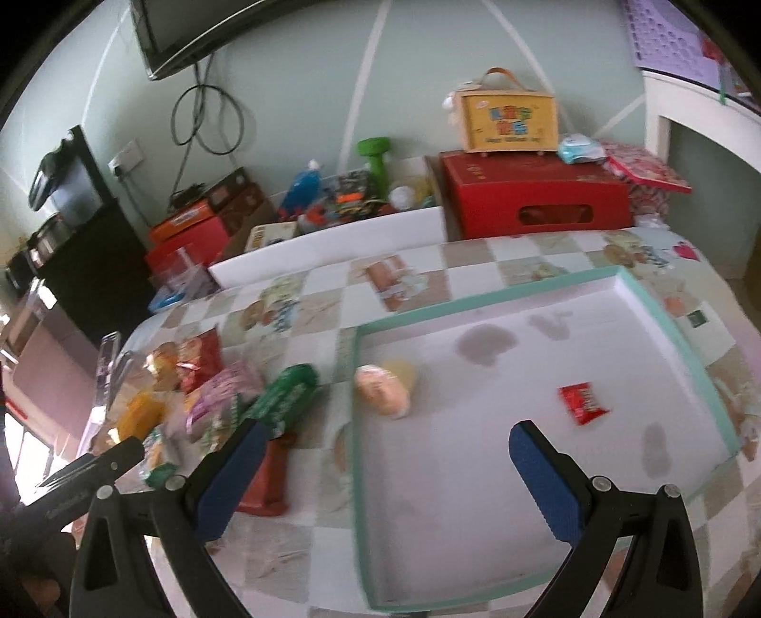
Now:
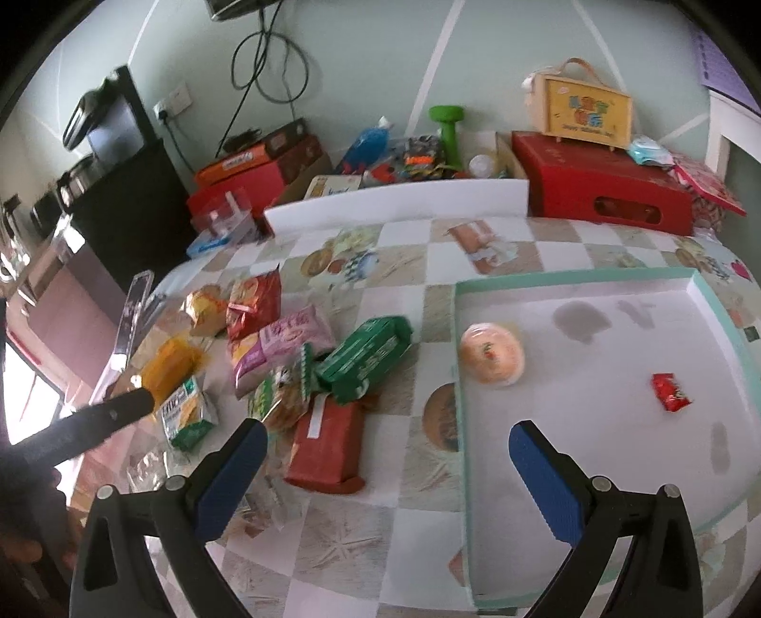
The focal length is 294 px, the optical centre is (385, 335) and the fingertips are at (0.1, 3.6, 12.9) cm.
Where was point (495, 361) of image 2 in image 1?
[384, 397]
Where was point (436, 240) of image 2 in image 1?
[352, 283]
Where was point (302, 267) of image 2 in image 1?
[240, 321]
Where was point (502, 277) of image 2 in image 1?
[404, 314]
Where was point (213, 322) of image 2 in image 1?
[170, 377]
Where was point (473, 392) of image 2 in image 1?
[372, 425]
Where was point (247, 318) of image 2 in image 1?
[196, 373]
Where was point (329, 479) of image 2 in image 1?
[256, 505]
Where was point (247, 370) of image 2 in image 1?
[195, 418]
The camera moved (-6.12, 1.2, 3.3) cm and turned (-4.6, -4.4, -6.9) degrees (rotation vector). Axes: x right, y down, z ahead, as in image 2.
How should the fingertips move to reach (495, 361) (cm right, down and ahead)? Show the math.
In image 1: (384, 397)
Lens distortion: small
Without the rotation = (384, 397) rotated by (4.6, 4.4, 6.9) degrees = (400, 374)
Disparity in x = 400 - 495 = -95 px
Pixels from centre = 400 - 385 = 15 px
Depth = (focal length * move right - pixels from centre * move ahead) / disparity = (294 * (-6.12) - 15 * 3.3) / (-95) = (-1799.28 - 49.5) / (-95) = -1848.78 / (-95) = 19.5 cm
Right of the camera ~ 7.7 cm
Down from the camera ~ 1.8 cm
From the fingertips = (right, down, depth) - fingertips = (7.7, 1.8, 19.5) - (0.1, 3.6, 12.9) = (7.6, -1.8, 6.6) cm
Between the fingers? no
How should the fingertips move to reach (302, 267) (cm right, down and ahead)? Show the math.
In image 1: (240, 321)
Lens distortion: too large to triangulate
Estimated depth ~ 34.2 cm
Right of the camera ~ -10.1 cm
Down from the camera ~ -8.4 cm
From the fingertips = (right, down, depth) - fingertips = (-10.1, -8.4, 34.2) - (0.1, 3.6, 12.9) = (-10.2, -12.0, 21.3) cm
Between the fingers? no
